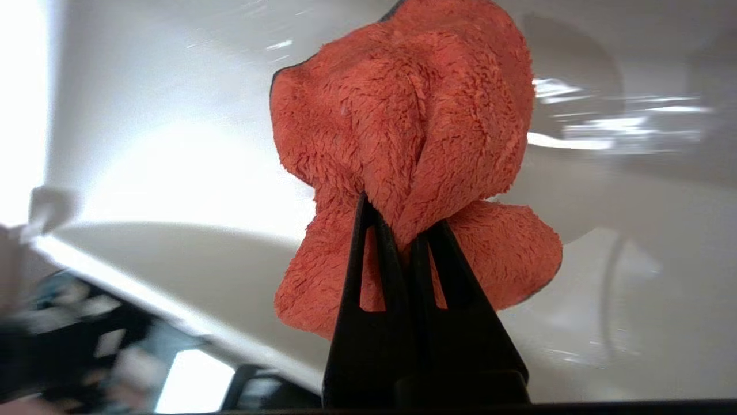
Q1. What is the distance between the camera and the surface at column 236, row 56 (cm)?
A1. Approx. 35.0 centimeters.

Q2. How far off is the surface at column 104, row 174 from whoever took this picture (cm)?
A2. Approx. 35.2 centimeters.

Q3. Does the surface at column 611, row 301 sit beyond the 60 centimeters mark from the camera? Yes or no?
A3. No.

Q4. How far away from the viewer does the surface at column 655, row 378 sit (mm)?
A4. Approx. 264 millimeters.

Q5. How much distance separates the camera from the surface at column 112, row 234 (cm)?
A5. Approx. 35.9 centimeters.

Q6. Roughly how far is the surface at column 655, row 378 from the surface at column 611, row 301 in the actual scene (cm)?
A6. Approx. 5.9 centimeters.

